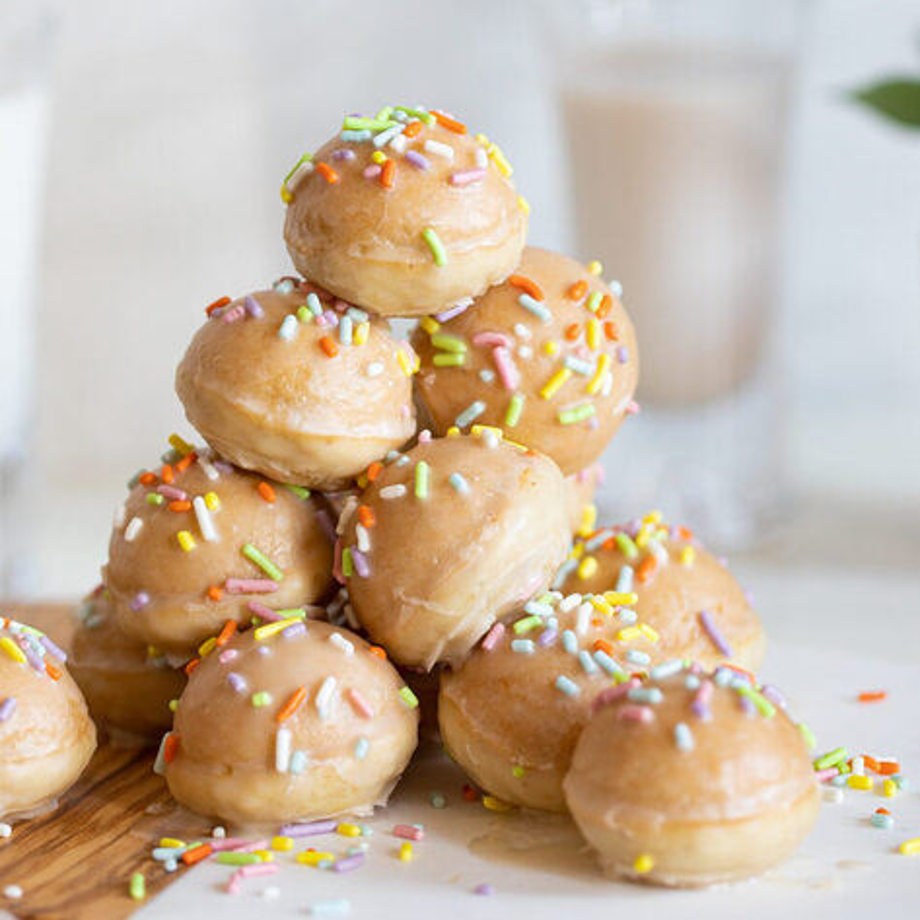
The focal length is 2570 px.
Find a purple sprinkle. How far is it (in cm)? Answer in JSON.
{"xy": [308, 829], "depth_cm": 39.5}
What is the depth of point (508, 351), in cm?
42.3
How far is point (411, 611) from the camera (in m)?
0.40
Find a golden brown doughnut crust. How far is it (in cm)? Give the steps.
Location: (318, 726)
Edge pixels: (164, 757), (415, 701)
Size in the image = √((415 - 164)² + (757 - 701)²) = 257 px
Real size ≈ 4.0 cm
Depth = focal length × real size / size in the image = 2570 × 4.0 / 257 = 40.0 cm
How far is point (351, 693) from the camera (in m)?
0.40
